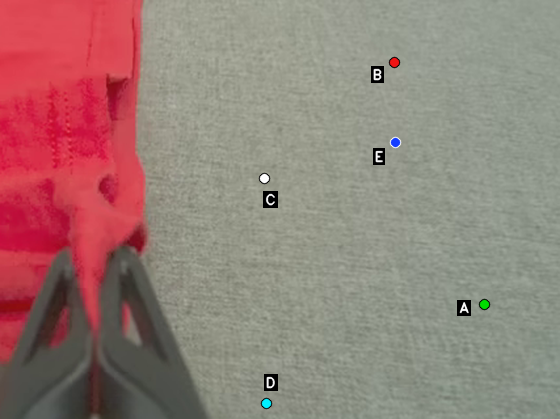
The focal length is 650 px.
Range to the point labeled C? 8.8 inches.
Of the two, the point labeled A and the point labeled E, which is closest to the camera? The point labeled A.
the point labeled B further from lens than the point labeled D Yep.
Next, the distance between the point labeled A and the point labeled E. 2.7 inches.
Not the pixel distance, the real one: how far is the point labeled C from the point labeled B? 3.9 inches.
